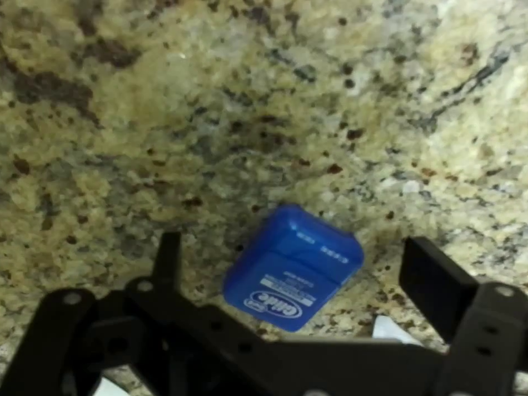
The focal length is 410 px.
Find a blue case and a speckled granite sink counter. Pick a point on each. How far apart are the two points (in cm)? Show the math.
Blue case: pixel (292, 272), depth ≈ 16.0 cm
Speckled granite sink counter: pixel (59, 166), depth ≈ 15.9 cm
Gap in the image plane ≈ 10.0 cm
Depth gap = 16.0 - 15.9 = 0.1 cm
Total distance = √(gap in the image plane² + depth gap²) = √(10.0² + 0.1²) = 10.0 cm
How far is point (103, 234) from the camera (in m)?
0.17
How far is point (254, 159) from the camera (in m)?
0.16
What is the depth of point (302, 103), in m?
0.14
